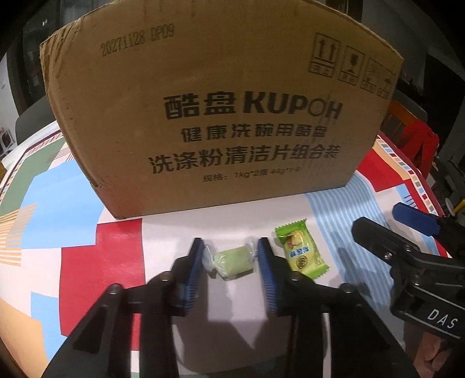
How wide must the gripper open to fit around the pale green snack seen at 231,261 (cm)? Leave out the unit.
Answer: 1.7
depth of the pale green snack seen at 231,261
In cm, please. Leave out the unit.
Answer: 10.8
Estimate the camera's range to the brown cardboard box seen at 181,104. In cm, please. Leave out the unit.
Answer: 7.2
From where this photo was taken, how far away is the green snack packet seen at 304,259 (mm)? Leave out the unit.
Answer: 109
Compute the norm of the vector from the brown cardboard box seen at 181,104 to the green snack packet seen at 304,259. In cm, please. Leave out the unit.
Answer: 11.7
